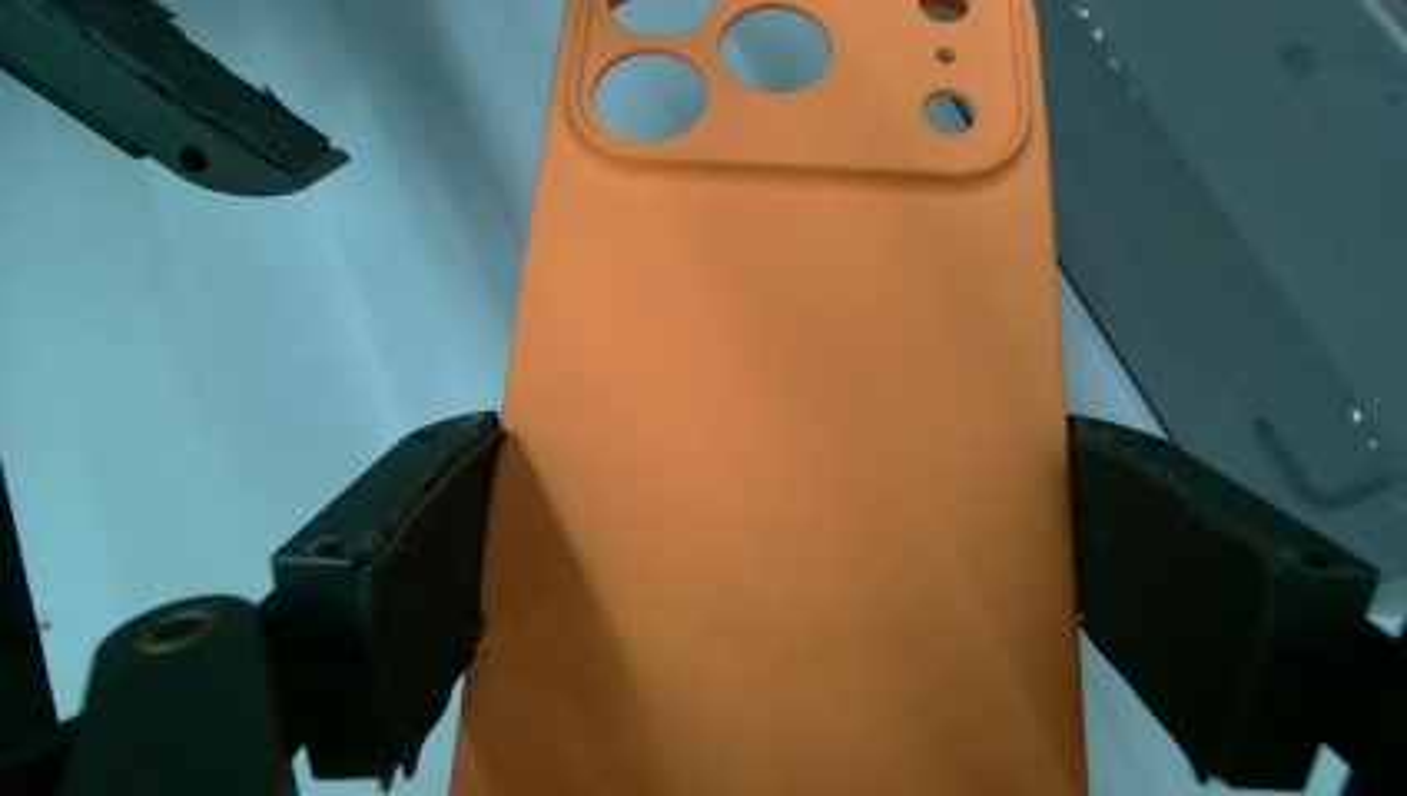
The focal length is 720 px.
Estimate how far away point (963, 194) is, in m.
0.090
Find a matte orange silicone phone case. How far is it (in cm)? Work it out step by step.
Location: (778, 578)
Edge pixels: (506, 398), (1060, 398)
Size in pixels = 1060 − 506 = 554 px
Physical size ≈ 6.5 cm
Distance from the camera = focal length × physical size / size in pixels = 720 × 6.5 / 554 = 8.4 cm
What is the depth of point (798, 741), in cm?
7.5
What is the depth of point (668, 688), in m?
0.077
